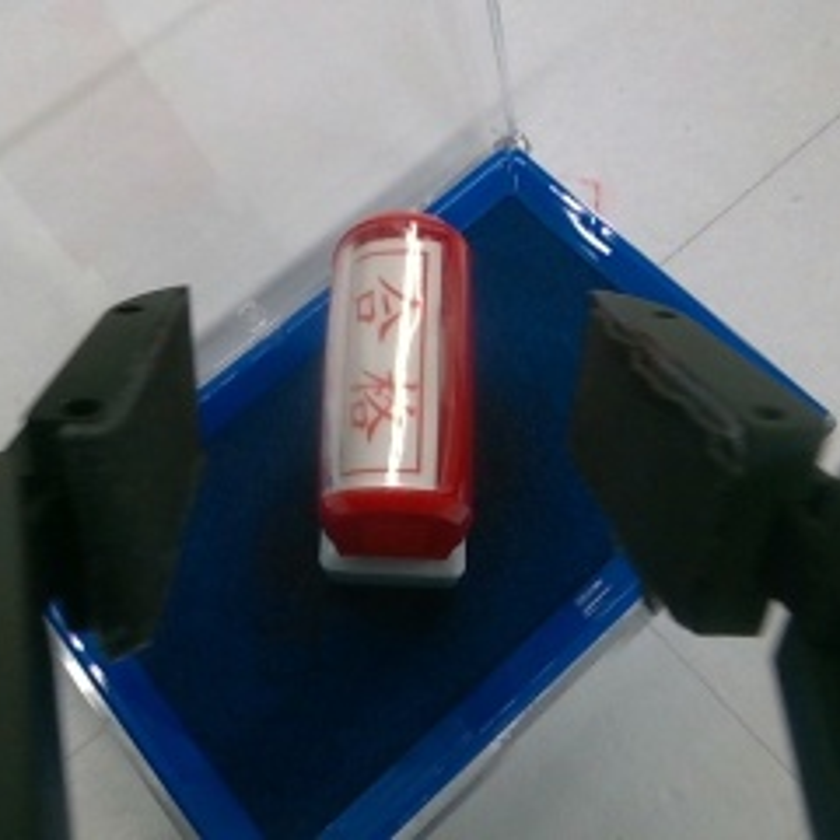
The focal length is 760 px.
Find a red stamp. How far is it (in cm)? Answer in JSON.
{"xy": [397, 393], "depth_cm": 10.3}
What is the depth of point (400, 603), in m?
0.136
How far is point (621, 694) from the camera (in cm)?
14.1
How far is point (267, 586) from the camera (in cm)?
13.8
